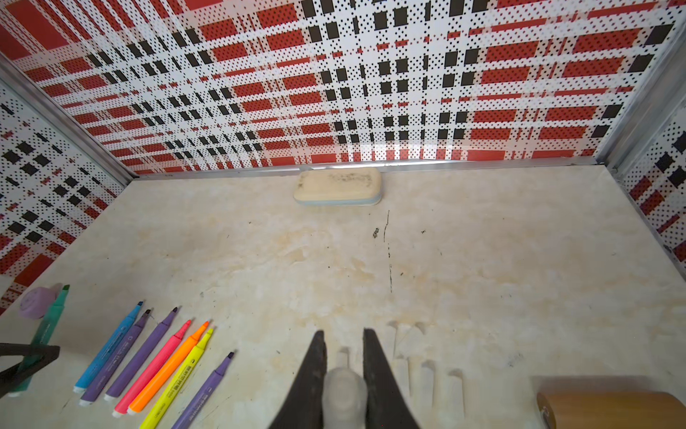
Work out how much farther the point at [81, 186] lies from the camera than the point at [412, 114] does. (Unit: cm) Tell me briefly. Approximately 17 cm.
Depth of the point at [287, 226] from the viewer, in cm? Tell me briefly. I'd say 47 cm.
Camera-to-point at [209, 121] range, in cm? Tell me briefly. The depth is 58 cm.
